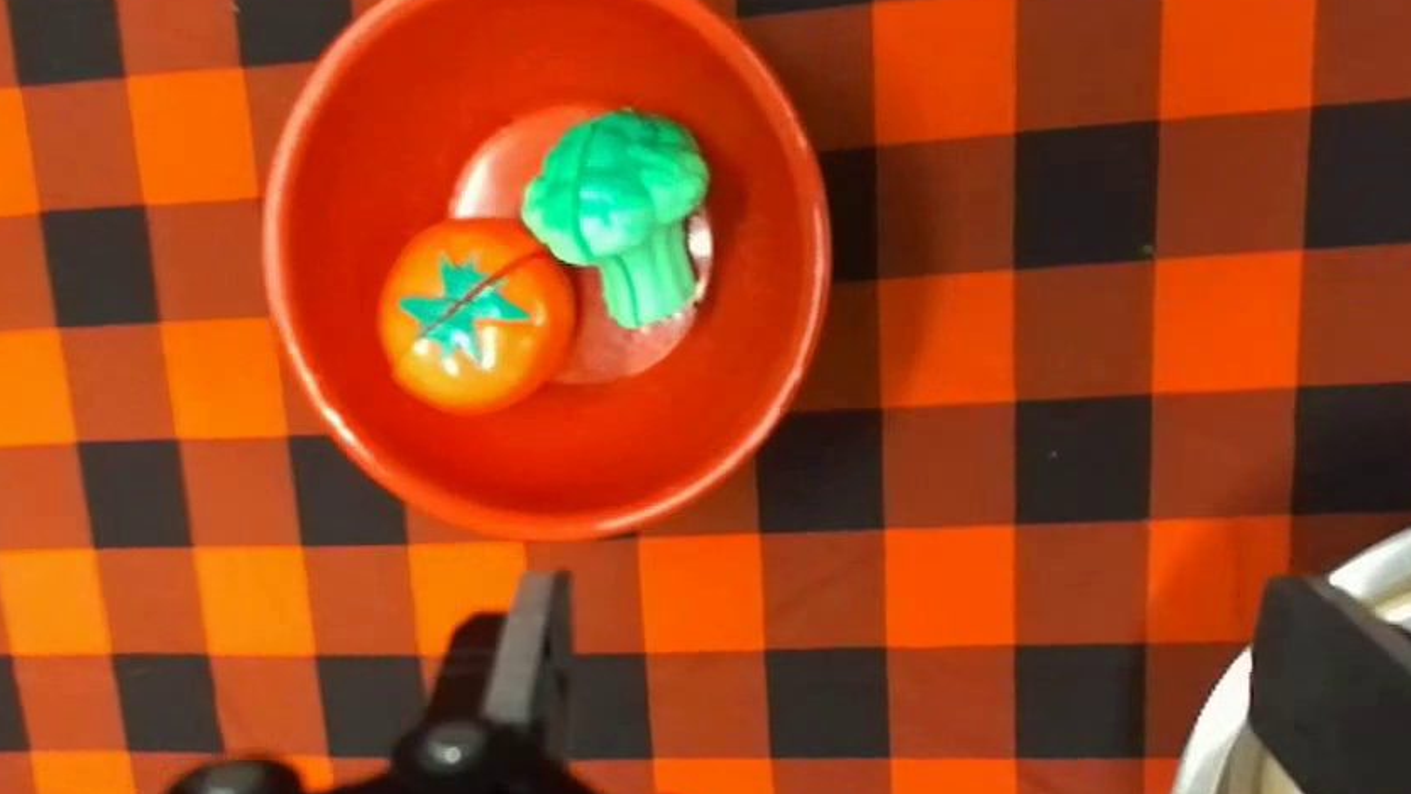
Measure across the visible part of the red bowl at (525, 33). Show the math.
Physical size ≈ 16.9 cm
Edges: (296, 369), (796, 119)
Apparent size = √((796 - 296)² + (369 - 119)²) = 559 px
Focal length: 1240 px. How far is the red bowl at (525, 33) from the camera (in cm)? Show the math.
Depth = focal length · physical size / apparent size = 1240 · 16.9 / 559 = 37.5 cm
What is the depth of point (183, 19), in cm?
41.5
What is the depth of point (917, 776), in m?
0.419
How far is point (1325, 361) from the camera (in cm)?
36.8
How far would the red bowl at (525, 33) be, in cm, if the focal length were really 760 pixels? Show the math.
Depth = focal length · physical size / apparent size = 760 · 16.9 / 559 = 23.0 cm
